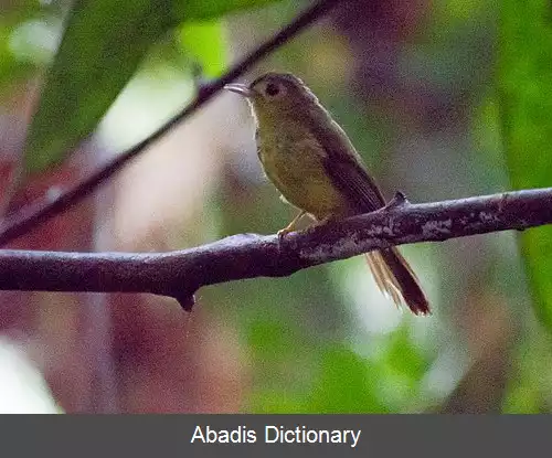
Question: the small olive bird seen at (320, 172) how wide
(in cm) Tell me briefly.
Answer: Roughly 4.2 centimeters.

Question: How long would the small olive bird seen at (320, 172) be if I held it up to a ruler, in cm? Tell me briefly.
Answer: Estimated 14.5 centimeters.

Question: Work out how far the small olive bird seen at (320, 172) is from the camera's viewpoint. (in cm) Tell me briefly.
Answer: Roughly 62.7 centimeters.

